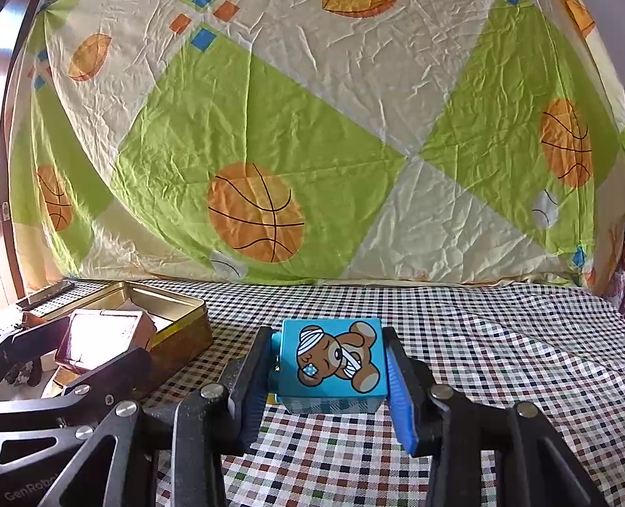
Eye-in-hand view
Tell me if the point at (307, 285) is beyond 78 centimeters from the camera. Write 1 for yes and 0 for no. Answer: 0
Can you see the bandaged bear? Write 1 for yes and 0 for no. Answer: 1
